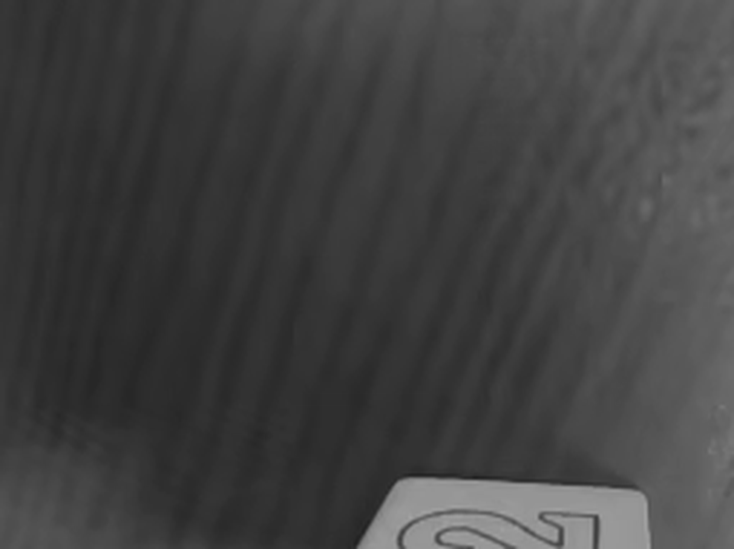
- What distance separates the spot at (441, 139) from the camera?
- From where the picture was taken, the spot at (441, 139) is about 10.1 cm away.
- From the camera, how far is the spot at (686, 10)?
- The spot at (686, 10) is at a depth of 9.2 cm.
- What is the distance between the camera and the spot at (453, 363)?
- The distance between the camera and the spot at (453, 363) comes out to 10.5 cm.
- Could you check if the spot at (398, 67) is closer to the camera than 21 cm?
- yes
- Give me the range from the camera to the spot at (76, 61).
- The distance from the camera to the spot at (76, 61) is 11.3 cm.
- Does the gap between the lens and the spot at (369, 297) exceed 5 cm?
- yes
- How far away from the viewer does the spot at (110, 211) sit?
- The camera depth at the spot at (110, 211) is 11.5 cm.
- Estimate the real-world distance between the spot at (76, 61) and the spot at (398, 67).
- The spot at (398, 67) lies at a distance from the spot at (76, 61) of about 3.8 cm.
